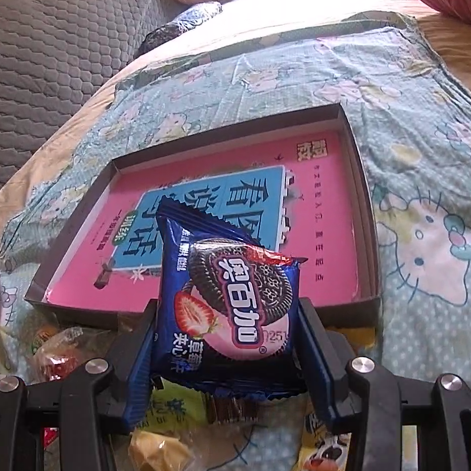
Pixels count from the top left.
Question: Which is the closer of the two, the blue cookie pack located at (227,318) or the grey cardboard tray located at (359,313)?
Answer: blue cookie pack

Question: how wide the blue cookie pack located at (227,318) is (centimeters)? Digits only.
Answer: 4.6

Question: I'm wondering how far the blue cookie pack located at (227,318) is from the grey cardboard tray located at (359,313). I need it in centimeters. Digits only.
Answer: 8.9

